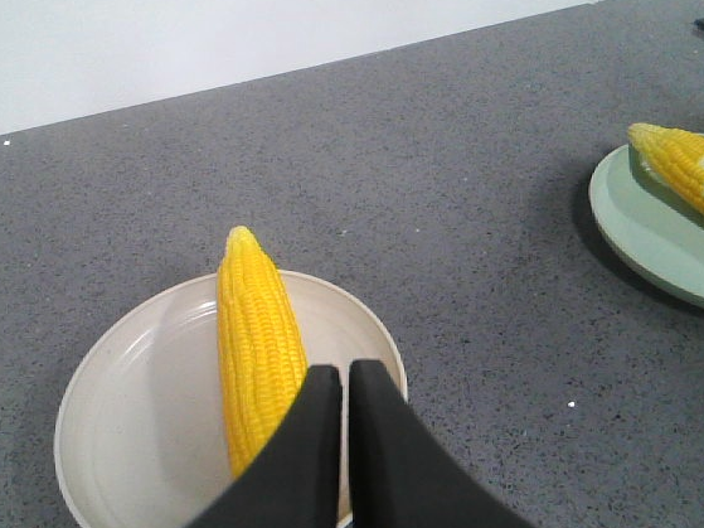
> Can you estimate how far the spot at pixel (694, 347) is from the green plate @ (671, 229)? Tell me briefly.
roughly 0.106 metres
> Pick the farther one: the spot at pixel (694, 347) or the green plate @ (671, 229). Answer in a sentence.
I'd go with the green plate @ (671, 229).
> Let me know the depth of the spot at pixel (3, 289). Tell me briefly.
Estimated at 0.462 metres.
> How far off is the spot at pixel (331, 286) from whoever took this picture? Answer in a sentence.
The depth is 0.415 metres.
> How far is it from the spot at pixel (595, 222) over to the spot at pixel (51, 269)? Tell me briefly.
Looks like 0.423 metres.
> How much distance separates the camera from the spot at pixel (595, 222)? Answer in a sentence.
It's about 0.490 metres away.
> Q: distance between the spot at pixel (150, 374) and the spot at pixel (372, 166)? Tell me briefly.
Estimated: 0.270 metres.
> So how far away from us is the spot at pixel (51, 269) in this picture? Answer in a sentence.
Its depth is about 0.474 metres.
